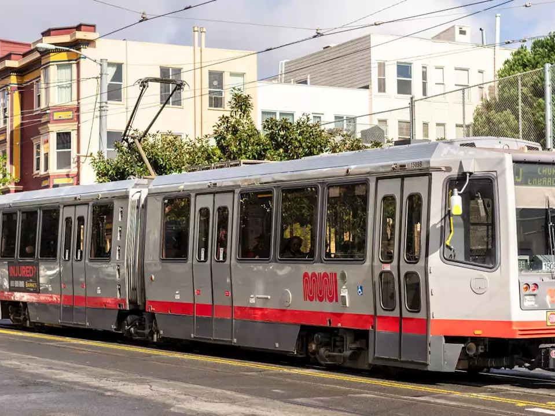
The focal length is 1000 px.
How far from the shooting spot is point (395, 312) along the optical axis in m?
13.0

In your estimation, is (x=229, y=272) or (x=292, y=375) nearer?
(x=292, y=375)

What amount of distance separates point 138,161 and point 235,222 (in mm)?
15559

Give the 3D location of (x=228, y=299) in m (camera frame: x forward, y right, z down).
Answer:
(16.36, -0.80, 1.50)

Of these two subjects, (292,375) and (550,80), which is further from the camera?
(550,80)

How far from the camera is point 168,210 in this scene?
18.2 m

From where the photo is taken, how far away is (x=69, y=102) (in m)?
44.8

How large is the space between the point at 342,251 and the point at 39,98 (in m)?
35.8

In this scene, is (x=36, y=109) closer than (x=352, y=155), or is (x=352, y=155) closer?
(x=352, y=155)

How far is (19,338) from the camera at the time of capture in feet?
68.3

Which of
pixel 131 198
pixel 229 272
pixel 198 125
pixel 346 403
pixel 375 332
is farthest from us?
pixel 198 125

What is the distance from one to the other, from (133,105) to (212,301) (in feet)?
96.2

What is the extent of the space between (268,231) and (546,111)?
8718 millimetres

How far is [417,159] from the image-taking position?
509 inches

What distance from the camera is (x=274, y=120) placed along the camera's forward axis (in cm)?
2817

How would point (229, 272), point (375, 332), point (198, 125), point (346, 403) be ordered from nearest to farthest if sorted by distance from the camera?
point (346, 403) → point (375, 332) → point (229, 272) → point (198, 125)

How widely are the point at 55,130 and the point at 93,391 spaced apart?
34361mm

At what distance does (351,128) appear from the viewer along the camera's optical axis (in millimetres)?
43760

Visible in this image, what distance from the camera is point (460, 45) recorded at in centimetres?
5181

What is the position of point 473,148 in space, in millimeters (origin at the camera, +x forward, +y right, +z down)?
(12566, 2490, -757)

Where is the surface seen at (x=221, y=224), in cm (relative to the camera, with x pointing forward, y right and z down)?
(1665, -93, 28)

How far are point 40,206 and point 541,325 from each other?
45.1 ft

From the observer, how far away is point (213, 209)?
1684 cm
